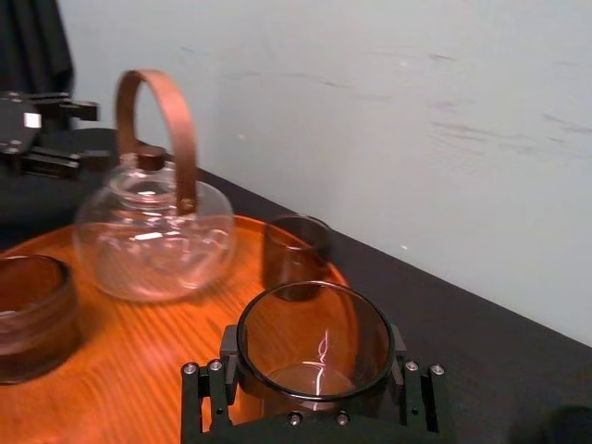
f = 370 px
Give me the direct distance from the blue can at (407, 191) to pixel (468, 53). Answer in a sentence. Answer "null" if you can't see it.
null
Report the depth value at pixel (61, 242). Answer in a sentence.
The depth at pixel (61, 242) is 38.1 cm.
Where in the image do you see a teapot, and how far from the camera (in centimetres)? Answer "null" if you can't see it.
(153, 232), 29.4 cm
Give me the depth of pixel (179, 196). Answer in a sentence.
The camera sees pixel (179, 196) at a depth of 28.3 cm.
